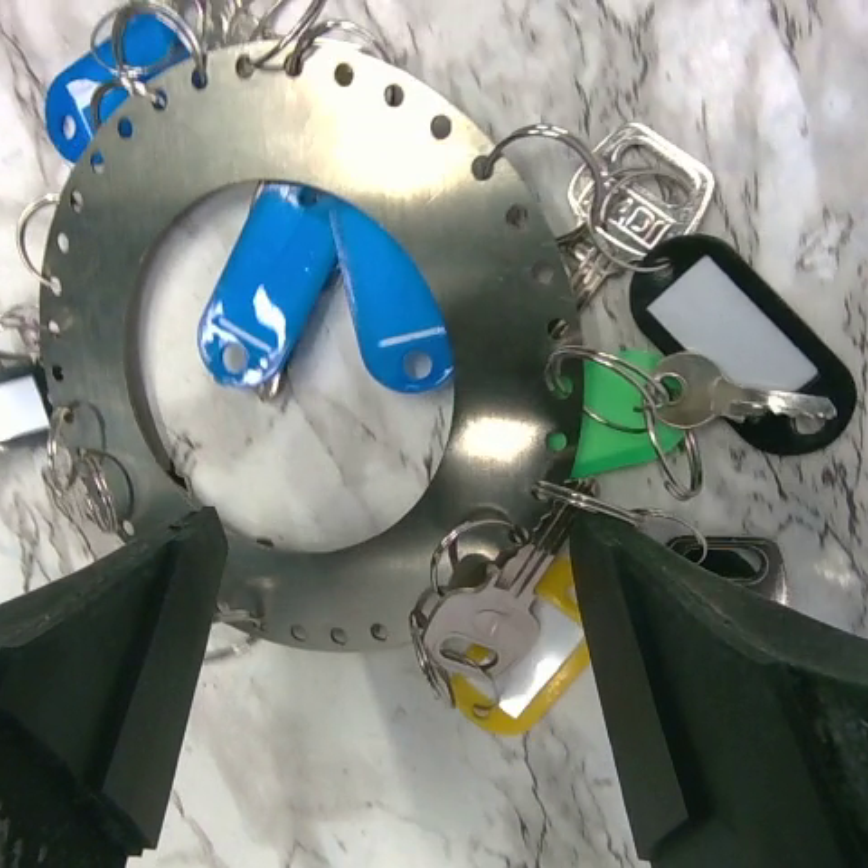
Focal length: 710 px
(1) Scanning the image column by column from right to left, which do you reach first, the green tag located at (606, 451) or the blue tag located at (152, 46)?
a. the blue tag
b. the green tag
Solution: b
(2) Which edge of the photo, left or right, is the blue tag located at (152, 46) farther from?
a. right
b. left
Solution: a
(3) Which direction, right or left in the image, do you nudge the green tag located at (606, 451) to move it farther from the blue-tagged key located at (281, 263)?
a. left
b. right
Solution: b
